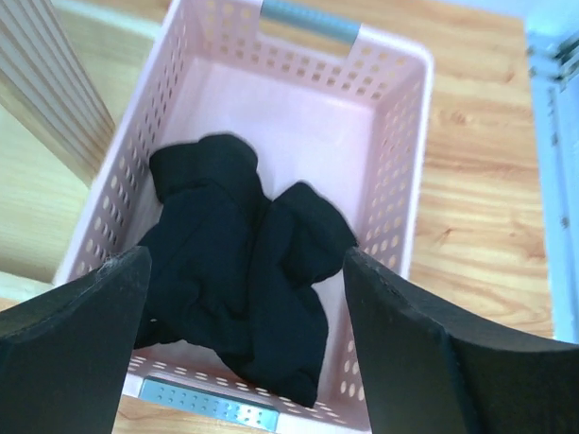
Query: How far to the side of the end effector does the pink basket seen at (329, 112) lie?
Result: Probably 6.9 centimetres to the right.
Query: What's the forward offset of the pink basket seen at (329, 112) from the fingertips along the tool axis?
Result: Still 23.7 centimetres.
